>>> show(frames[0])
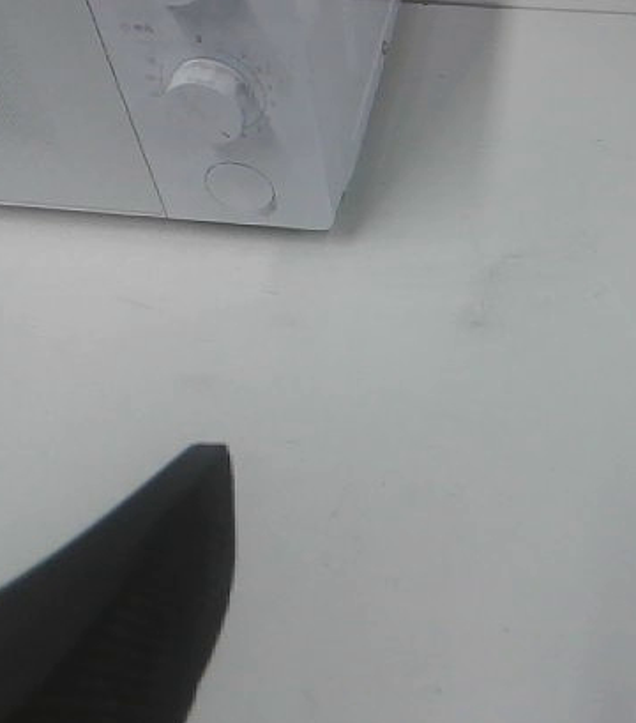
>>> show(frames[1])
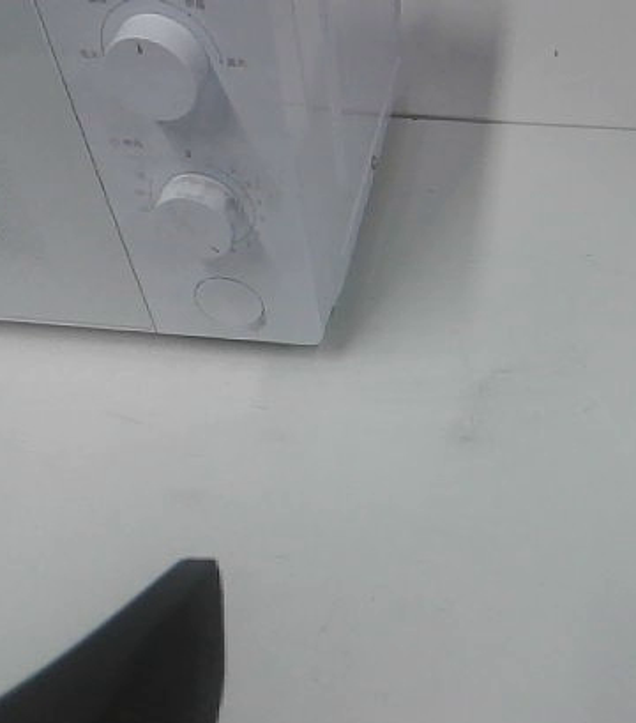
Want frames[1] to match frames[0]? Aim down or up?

down

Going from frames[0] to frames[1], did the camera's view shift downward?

no

